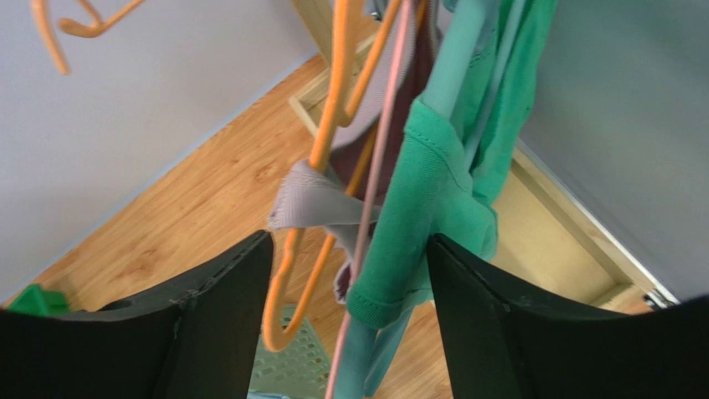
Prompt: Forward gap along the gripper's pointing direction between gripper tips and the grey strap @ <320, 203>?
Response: Around 1.7 centimetres forward.

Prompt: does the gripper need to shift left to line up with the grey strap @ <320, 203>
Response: Yes

